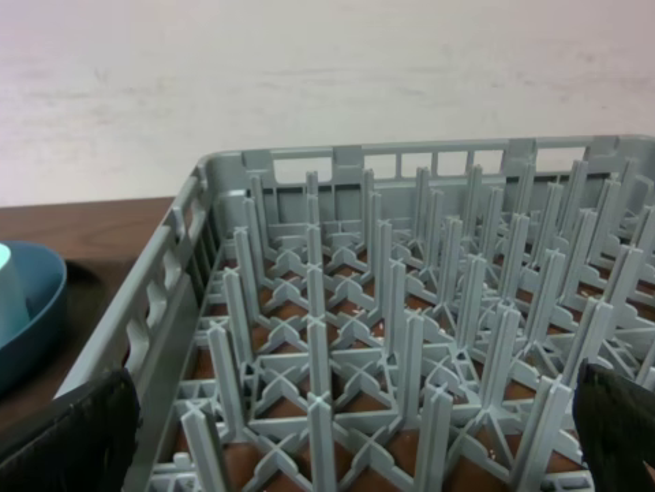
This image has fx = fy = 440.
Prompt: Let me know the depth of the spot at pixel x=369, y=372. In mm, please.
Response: 299

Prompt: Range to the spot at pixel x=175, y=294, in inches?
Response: 12.5

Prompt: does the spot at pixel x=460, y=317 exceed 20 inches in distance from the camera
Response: nope

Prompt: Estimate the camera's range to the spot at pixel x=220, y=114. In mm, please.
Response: 551

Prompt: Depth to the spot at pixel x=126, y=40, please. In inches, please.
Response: 19.9

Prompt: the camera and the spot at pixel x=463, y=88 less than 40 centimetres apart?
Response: nope

